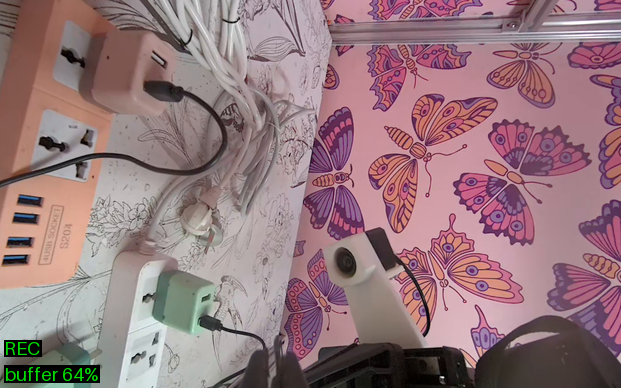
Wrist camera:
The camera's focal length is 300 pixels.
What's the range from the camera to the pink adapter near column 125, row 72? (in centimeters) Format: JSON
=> {"answer_cm": 15.6}
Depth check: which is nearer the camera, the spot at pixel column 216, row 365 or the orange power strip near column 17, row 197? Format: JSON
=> {"answer": "orange power strip near column 17, row 197"}
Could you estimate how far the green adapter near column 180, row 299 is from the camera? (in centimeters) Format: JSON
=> {"answer_cm": 24.2}
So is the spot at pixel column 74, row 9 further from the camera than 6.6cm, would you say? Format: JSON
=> {"answer": true}
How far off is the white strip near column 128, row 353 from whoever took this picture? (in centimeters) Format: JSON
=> {"answer_cm": 23.1}
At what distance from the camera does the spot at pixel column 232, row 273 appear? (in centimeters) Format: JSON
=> {"answer_cm": 44.2}
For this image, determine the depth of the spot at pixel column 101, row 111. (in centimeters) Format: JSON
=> {"answer_cm": 18.2}
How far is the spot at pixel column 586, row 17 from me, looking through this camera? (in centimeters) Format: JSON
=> {"answer_cm": 62.1}
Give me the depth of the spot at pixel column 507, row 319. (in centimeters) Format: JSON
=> {"answer_cm": 63.1}
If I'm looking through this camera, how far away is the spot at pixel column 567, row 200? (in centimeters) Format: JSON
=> {"answer_cm": 62.7}
